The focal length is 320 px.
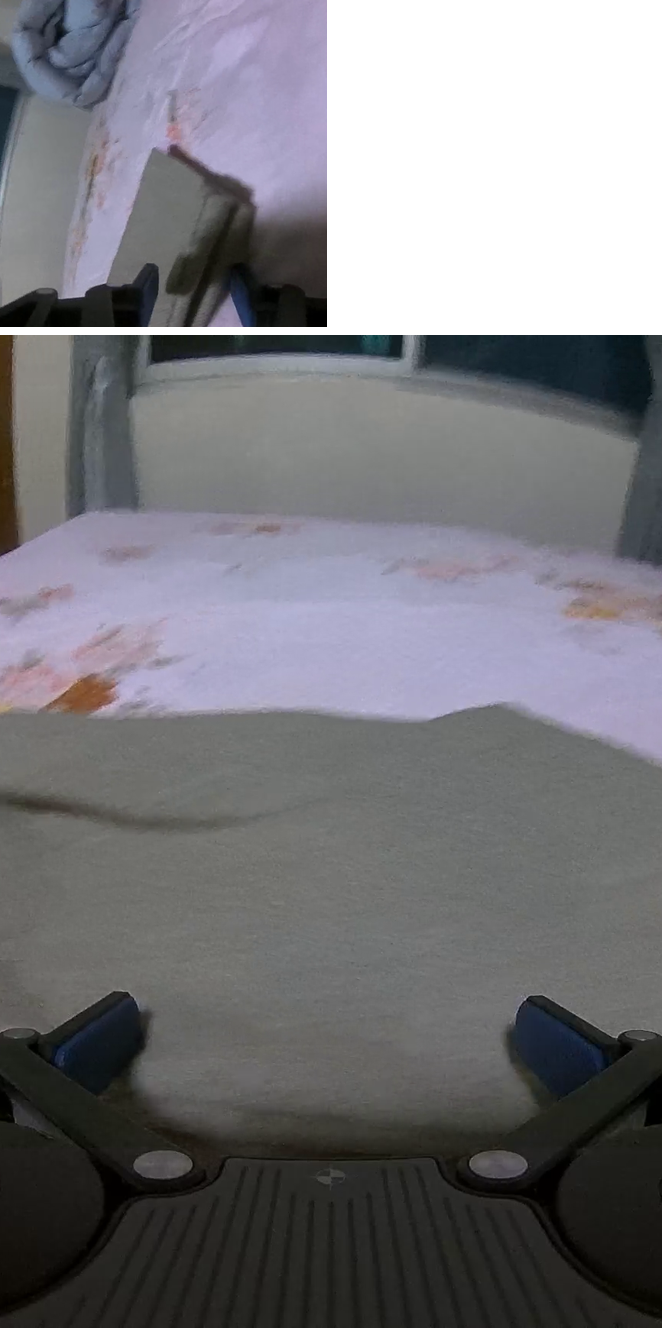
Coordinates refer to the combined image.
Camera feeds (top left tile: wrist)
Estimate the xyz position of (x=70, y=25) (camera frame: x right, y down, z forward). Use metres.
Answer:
(-0.280, -0.408, 0.851)

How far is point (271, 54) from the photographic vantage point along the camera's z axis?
0.542 feet

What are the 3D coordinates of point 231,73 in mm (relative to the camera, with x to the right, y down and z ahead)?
(44, -61, 204)

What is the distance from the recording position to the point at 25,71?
2.658 feet

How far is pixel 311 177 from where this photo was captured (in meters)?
0.122

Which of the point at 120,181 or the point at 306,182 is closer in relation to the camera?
the point at 306,182

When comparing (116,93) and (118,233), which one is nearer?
(118,233)

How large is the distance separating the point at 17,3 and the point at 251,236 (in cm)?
195.0

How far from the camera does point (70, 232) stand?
1.175 meters

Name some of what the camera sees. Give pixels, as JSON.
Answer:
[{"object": "pants", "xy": [167, 215]}]

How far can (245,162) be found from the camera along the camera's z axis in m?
0.167

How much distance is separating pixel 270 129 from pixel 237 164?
0.029m

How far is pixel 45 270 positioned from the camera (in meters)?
1.805

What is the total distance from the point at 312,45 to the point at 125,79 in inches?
21.40

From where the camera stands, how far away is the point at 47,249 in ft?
5.928

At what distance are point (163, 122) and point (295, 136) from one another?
0.190m

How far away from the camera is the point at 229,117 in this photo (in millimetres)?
194

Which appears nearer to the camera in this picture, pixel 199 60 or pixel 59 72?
pixel 199 60
